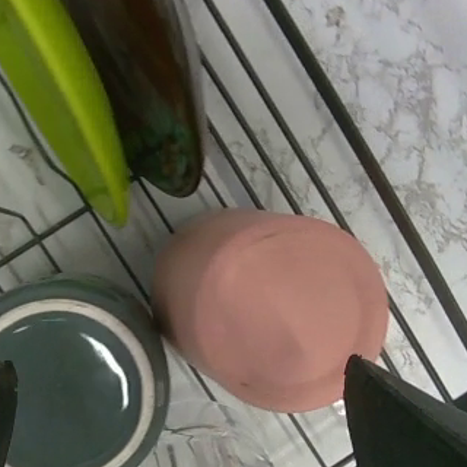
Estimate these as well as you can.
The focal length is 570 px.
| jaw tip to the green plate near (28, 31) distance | 4.3 in. |
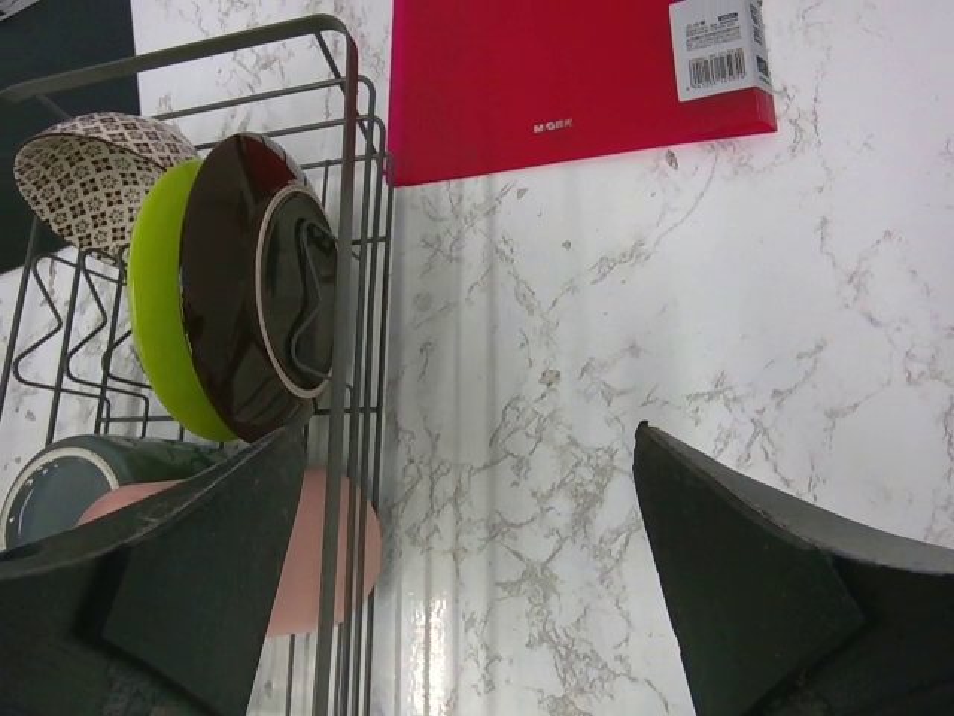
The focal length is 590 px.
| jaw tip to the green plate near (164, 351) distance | 6.9 in. |
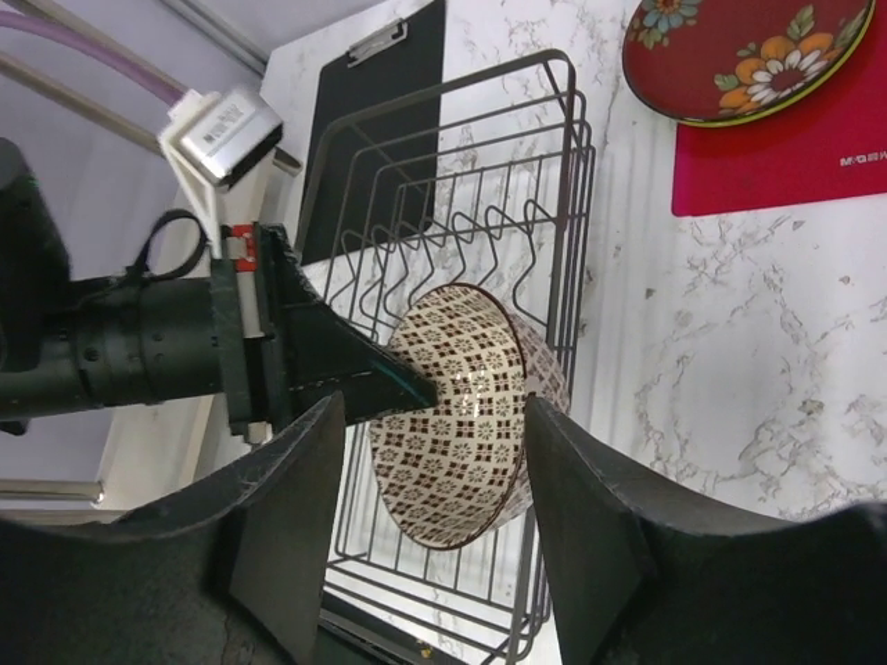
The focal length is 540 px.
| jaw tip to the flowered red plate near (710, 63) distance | 15.7 in. |
